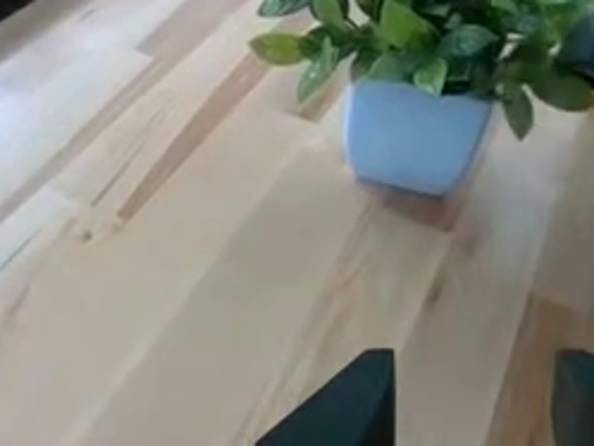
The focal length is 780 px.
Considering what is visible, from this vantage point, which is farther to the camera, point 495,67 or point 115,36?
point 115,36

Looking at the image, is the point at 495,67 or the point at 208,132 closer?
the point at 495,67

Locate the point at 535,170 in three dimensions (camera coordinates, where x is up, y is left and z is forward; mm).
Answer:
(29, -132, 414)

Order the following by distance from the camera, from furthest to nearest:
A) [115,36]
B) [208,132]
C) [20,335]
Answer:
[115,36], [208,132], [20,335]

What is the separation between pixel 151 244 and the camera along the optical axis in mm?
345

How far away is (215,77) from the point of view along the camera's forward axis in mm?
438

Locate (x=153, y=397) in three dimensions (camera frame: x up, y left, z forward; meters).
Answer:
(-0.064, 0.051, 0.291)

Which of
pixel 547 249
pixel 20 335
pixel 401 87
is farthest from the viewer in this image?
pixel 547 249

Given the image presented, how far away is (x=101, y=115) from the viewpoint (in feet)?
1.325

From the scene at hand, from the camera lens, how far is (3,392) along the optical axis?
0.942 feet

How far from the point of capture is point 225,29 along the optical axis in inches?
18.69

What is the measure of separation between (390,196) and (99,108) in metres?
0.151

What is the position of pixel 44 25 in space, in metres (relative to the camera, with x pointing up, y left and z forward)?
(0.108, 0.136, 0.454)

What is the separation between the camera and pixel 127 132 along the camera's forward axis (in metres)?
0.397

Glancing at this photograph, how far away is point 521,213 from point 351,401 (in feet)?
1.056

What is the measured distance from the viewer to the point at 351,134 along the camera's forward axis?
0.371 metres

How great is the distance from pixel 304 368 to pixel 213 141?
141 millimetres

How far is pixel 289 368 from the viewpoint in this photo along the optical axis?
0.305 meters

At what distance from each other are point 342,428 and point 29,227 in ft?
0.954

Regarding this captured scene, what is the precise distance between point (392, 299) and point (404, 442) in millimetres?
70

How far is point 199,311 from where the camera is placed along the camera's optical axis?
12.66 inches

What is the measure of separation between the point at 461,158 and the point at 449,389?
11.6 centimetres

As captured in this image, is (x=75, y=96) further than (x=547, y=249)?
Yes
